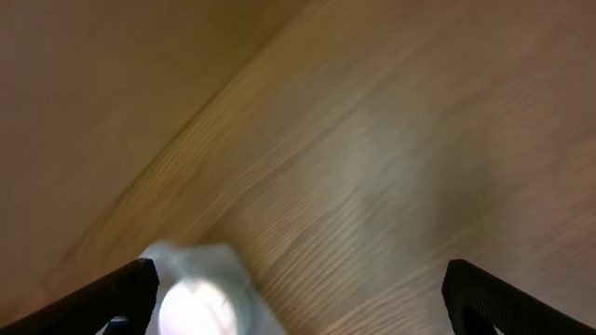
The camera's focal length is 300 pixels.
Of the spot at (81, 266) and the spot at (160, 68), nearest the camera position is the spot at (160, 68).
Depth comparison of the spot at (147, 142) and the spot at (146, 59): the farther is the spot at (147, 142).
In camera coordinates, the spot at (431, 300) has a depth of 14.3 inches.
